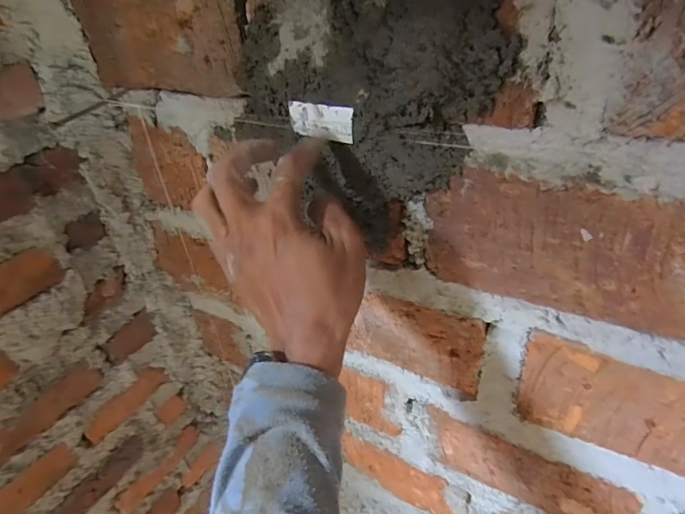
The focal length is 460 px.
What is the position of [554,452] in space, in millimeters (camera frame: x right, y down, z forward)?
(194, 179, 420)

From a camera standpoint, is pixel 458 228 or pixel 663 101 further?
pixel 458 228

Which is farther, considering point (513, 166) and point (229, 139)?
point (229, 139)

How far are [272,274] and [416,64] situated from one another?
15.3 centimetres

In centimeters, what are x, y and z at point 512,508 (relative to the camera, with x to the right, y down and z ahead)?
(19.0, 28.0, 50.9)

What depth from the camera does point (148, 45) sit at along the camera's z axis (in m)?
0.412

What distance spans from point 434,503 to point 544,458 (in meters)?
0.214

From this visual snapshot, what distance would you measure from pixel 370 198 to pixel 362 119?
0.066m

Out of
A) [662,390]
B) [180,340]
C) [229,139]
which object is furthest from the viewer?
[180,340]

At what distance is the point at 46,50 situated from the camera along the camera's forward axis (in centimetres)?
44.5

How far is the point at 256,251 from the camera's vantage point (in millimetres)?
279

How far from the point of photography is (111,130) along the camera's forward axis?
51.5cm

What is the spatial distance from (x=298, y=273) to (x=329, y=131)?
114 millimetres

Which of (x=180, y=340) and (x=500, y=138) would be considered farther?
(x=180, y=340)

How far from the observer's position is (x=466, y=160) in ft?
1.042

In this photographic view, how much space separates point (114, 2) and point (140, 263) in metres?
0.307

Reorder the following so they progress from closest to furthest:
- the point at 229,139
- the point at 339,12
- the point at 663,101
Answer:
the point at 663,101
the point at 339,12
the point at 229,139

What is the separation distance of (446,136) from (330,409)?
0.628ft

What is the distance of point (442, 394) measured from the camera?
1.529 ft

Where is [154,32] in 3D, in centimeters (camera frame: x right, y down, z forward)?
(-16.5, -19.6, 40.0)

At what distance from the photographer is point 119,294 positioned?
594mm

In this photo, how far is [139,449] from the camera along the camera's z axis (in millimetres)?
691

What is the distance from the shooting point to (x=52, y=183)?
19.40 inches
